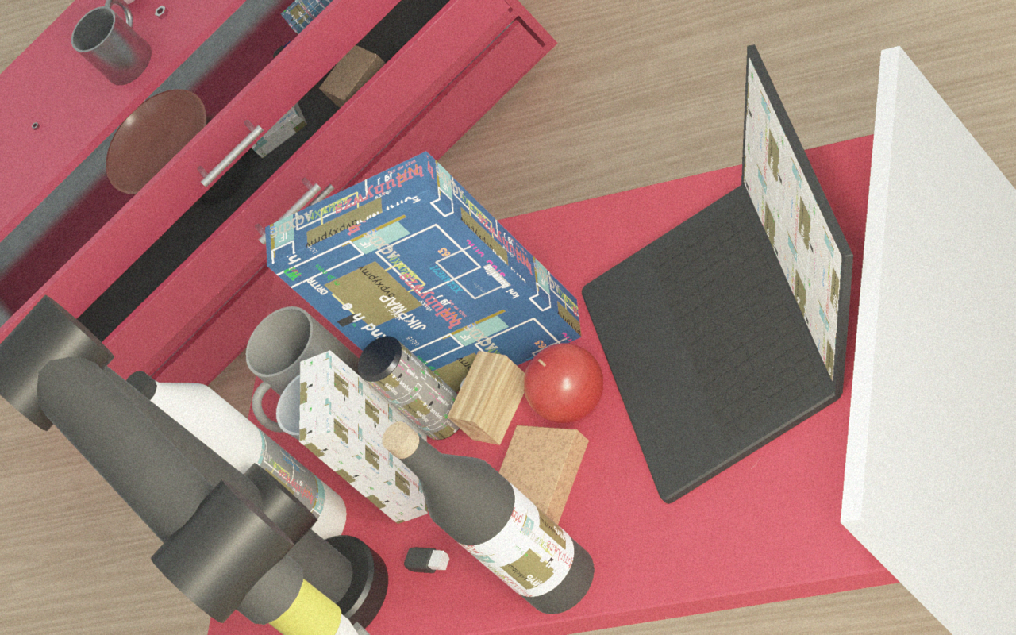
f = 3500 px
- the can near x=409, y=386 z distance from camera: 3.56 metres
- closer: the box near x=355, y=435 or the spot at x=221, y=580: The spot at x=221, y=580
- the spot at x=1006, y=223 z distance from camera: 3.57 metres
- measured depth of the plug near x=425, y=559: 3.54 metres
- the bottle near x=496, y=523 distance to camera: 3.32 metres
